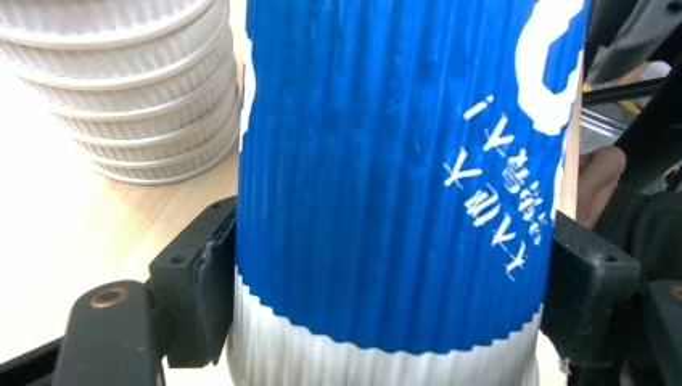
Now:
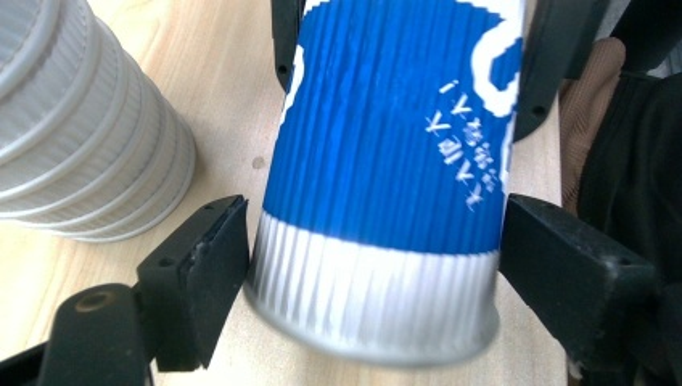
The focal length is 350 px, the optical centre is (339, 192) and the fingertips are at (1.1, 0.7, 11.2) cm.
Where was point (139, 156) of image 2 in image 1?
[206, 100]
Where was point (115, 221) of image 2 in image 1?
[150, 158]
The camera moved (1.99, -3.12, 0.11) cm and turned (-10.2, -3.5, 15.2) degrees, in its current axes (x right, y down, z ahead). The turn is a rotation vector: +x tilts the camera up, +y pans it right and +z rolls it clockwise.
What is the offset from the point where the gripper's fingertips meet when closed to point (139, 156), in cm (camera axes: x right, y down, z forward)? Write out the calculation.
In image 1: (206, 100)
Lens distortion: small
With the camera's turn undone = (206, 100) rotated by (10.2, 3.5, -15.2) degrees = (195, 71)
Disparity in y = 71 - 156 = -85 px
Pixels from centre = 71 - 192 = -121 px
Depth = (focal length * move down - pixels from centre * move ahead) / disparity = (350 * (-3.12) - (-121) * 0.11) / (-85) = (-1092 - (-13.31)) / (-85) = -1078.69 / (-85) = 12.7 cm
Right of the camera = (x - centre x) * depth / focal length = (139 - 339) * 12.7 / 350 = -7.3 cm
Down from the camera = (y - centre y) * depth / focal length = (156 - 192) * 12.7 / 350 = -1.3 cm
From the fingertips = (right, down, depth) - fingertips = (-7.3, -1.3, 12.7) - (1.1, 0.7, 11.2) = (-8.4, -2.0, 1.5) cm
If I closed now, would that point be between the fingertips? no
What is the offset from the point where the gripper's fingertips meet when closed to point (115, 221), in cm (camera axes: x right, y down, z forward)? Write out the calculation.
In image 1: (150, 158)
Lens distortion: small
With the camera's turn undone = (150, 158) rotated by (10.2, 3.5, -15.2) degrees = (163, 144)
Disparity in y = 144 - 221 = -77 px
Pixels from centre = 144 - 192 = -48 px
Depth = (focal length * move down - pixels from centre * move ahead) / disparity = (350 * (-3.12) - (-48) * 0.11) / (-77) = (-1092 - (-5.28)) / (-77) = -1086.72 / (-77) = 14.1 cm
Right of the camera = (x - centre x) * depth / focal length = (115 - 339) * 14.1 / 350 = -9.0 cm
Down from the camera = (y - centre y) * depth / focal length = (221 - 192) * 14.1 / 350 = 1.2 cm
From the fingertips = (right, down, depth) - fingertips = (-9.0, 1.2, 14.1) - (1.1, 0.7, 11.2) = (-10.1, 0.5, 2.9) cm
If I closed now, would that point be between the fingertips? no
